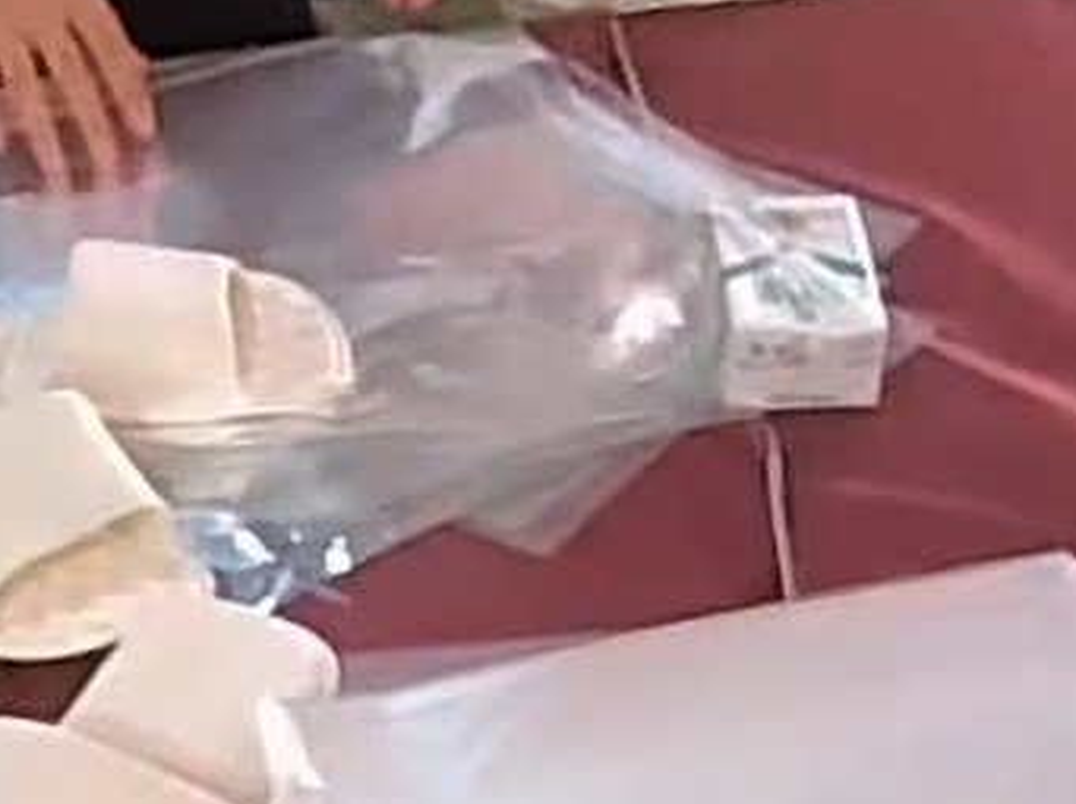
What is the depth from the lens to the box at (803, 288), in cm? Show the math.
Edges: (791, 187), (791, 414)
Physical size parallel to the image plane ≈ 9.8 cm
Apparent size = 414 - 187 = 227 px
Focal length ≈ 2140 px
Distance from the camera = focal length · physical size / apparent size = 2140 · 9.8 / 227 = 92.4 cm
